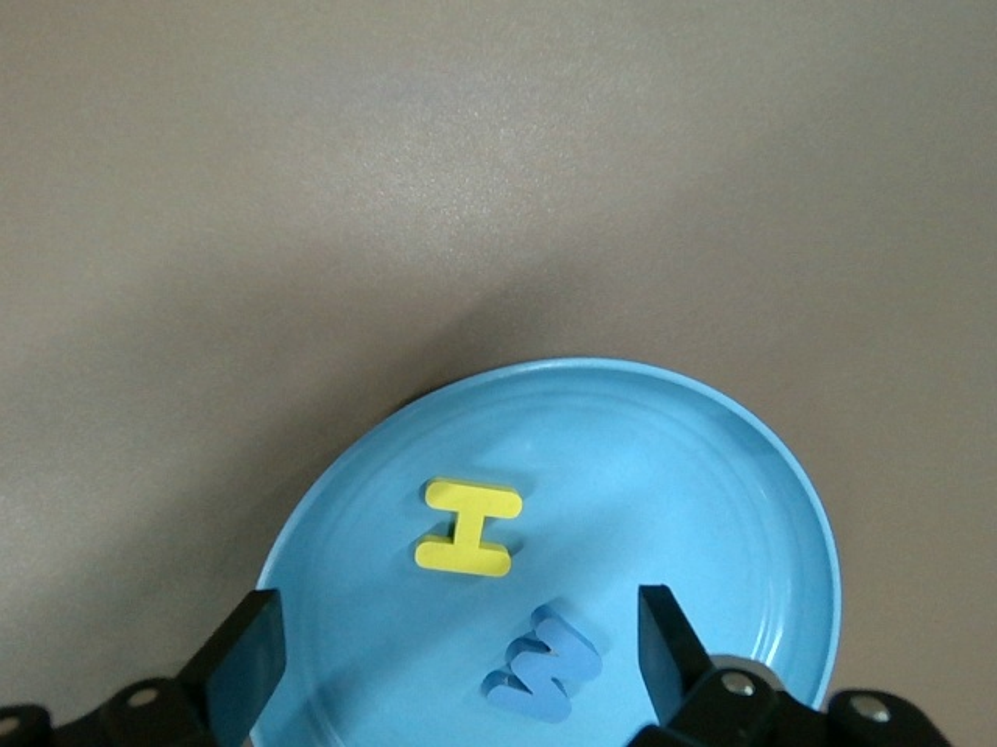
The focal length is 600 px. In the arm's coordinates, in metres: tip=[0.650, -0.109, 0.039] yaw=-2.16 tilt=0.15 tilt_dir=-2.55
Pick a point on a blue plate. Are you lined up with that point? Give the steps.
Blue plate: pixel (734, 467)
Where the gripper would land: (453, 543)
Gap right in the image: about 0.097 m
Gap up in the image: about 0.018 m
Image right, in the arm's axes = (cos(yaw), sin(yaw)) = (cos(-2.16), sin(-2.16)) = (-0.556, -0.831)
Image up, in the arm's axes = (-sin(yaw), cos(yaw)) = (0.831, -0.556)
Move = gap right * image right + gap up * image up = 0.097 * (-0.556, -0.831) + 0.018 * (0.831, -0.556) = (-0.039, -0.091) m
New position = tip + move = (0.650, -0.109) + (-0.039, -0.091) = (0.611, -0.200) m
Length of the move = sqrt((-0.039)^2 + (-0.091)^2) = 0.099 m
Lined up (within 0.02 m)? 0.099 >= 0.02, so no
